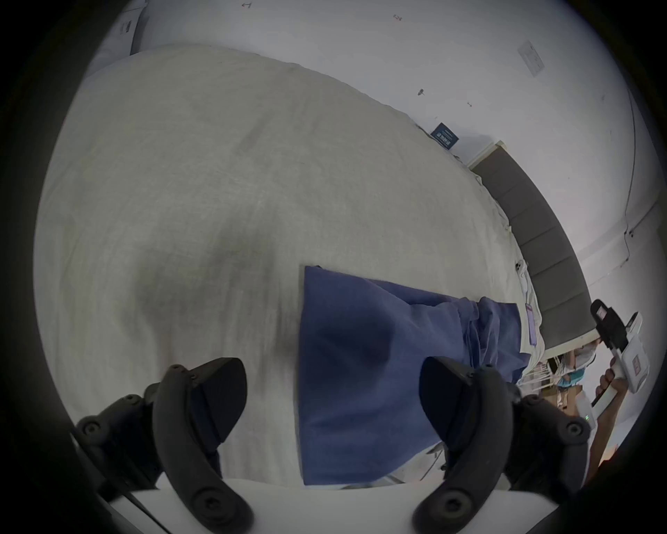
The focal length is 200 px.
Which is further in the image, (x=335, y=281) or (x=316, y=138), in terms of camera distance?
(x=316, y=138)

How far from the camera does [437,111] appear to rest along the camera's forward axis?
0.768 meters

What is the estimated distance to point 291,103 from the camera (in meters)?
0.259

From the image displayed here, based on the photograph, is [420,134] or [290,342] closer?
[290,342]

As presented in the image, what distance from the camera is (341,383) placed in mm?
124

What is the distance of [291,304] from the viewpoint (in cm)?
13.5

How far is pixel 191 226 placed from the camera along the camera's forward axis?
11.9 centimetres

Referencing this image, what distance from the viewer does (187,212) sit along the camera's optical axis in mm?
120

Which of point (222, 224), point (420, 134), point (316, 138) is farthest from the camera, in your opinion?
point (420, 134)

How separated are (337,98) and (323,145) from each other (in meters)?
0.310

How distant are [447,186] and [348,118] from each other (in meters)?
0.310

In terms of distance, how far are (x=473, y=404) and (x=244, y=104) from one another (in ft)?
1.232

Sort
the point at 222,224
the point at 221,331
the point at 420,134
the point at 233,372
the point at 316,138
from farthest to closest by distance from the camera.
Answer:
the point at 420,134
the point at 316,138
the point at 222,224
the point at 221,331
the point at 233,372

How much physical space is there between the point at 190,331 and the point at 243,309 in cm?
3.7

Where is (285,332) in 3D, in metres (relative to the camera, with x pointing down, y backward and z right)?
(0.043, -0.125, -0.032)

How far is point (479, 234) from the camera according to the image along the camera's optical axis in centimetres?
43.3

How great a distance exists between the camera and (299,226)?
166mm

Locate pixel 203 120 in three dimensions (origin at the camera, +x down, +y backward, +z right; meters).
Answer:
(-0.178, -0.159, -0.159)

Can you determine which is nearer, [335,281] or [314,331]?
[314,331]

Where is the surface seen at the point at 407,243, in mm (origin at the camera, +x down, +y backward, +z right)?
(-31, -237, 92)

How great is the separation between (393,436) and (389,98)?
1.208m

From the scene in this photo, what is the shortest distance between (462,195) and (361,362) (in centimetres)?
60.1

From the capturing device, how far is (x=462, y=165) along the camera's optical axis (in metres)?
0.906
